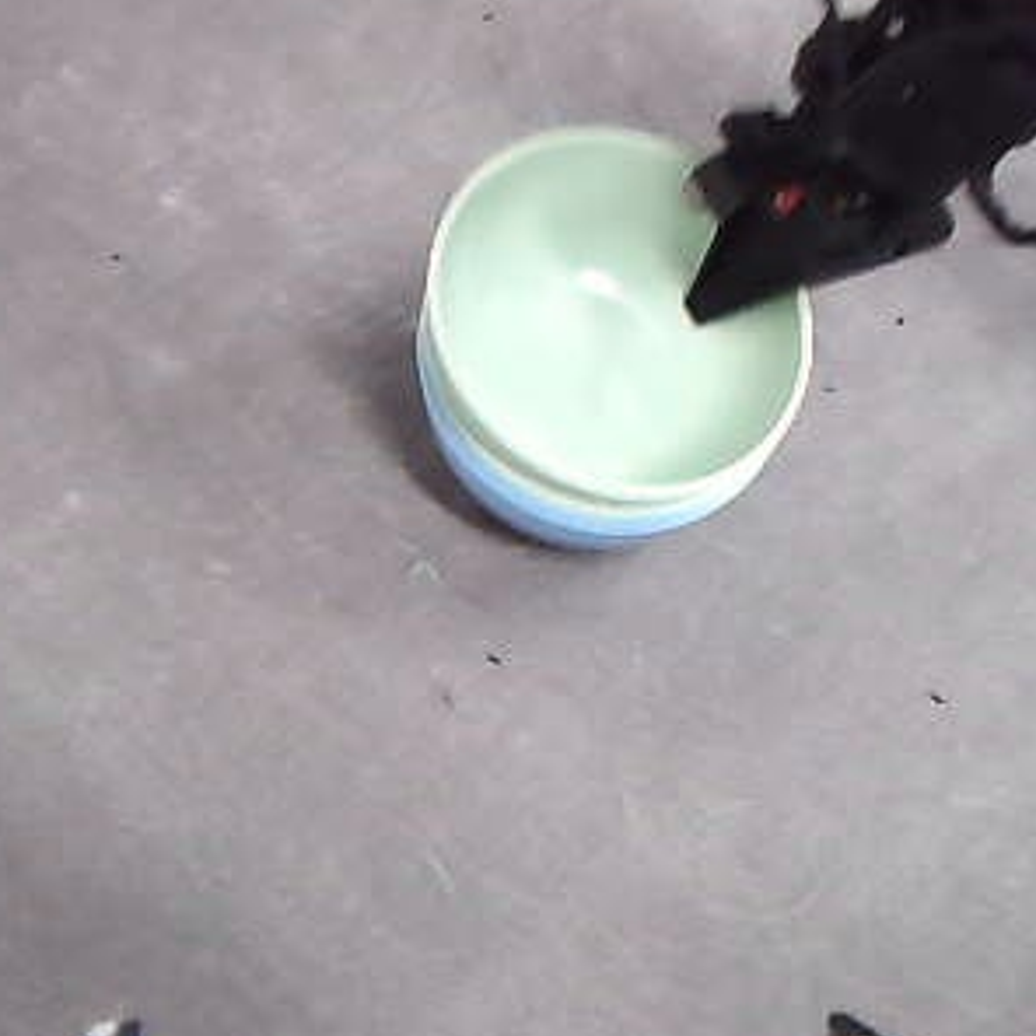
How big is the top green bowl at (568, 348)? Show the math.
True size ≈ 13.6 cm
Opposite edges: (479, 169), (726, 474)
Apparent size = √((726 − 479)² + (474 − 169)²) = 392 px
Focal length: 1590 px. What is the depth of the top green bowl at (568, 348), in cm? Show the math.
Depth = focal length × true size / apparent size = 1590 × 13.6 / 392 = 55.2 cm
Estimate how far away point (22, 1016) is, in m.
0.501
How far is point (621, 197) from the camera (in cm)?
57.5
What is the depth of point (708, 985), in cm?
53.2
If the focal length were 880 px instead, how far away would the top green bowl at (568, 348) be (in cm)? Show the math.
Depth = focal length × true size / apparent size = 880 × 13.6 / 392 = 30.5 cm
